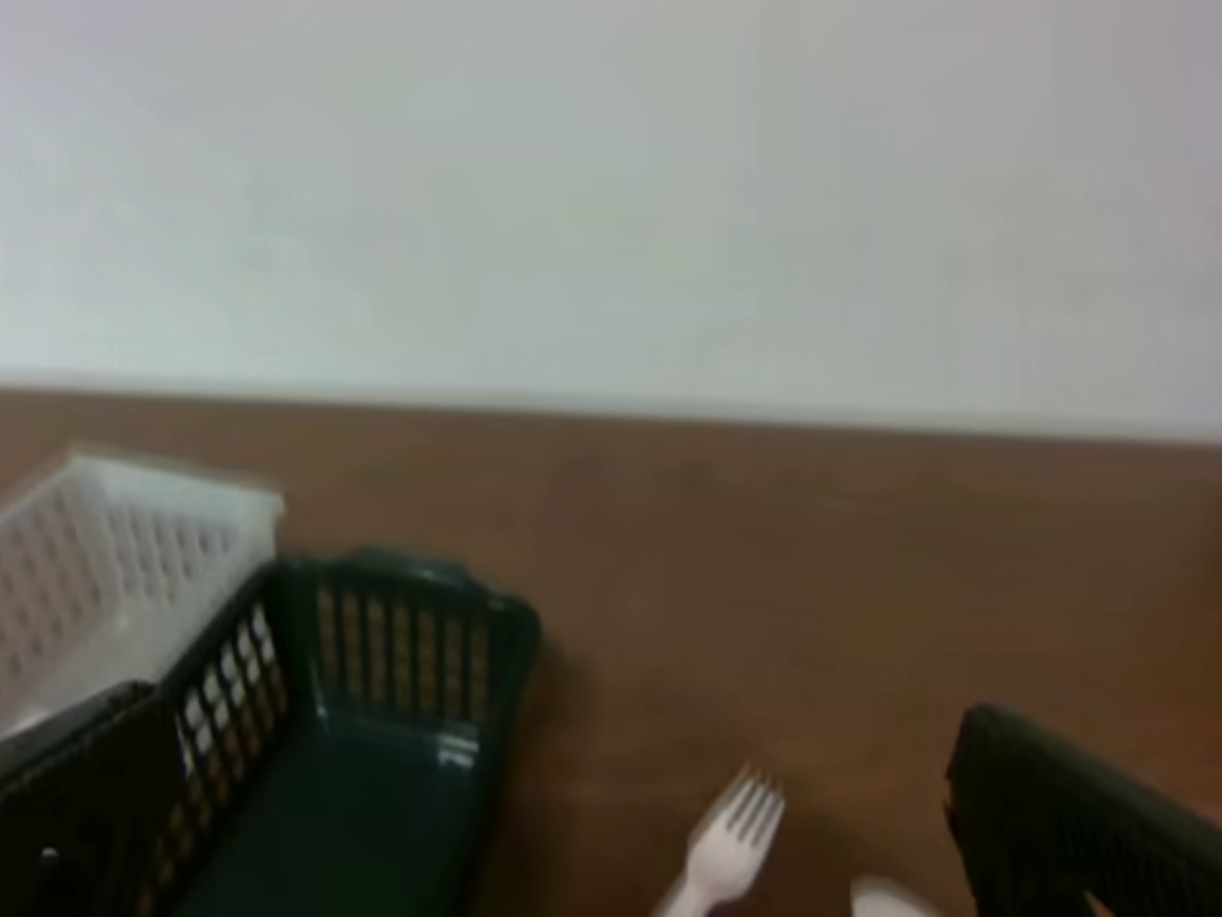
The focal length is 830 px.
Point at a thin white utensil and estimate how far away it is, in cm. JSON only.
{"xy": [731, 839], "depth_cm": 34.7}
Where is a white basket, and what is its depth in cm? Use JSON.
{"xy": [52, 610], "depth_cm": 39.4}
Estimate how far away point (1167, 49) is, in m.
0.510
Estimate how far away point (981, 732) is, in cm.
8.9
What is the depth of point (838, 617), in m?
0.463
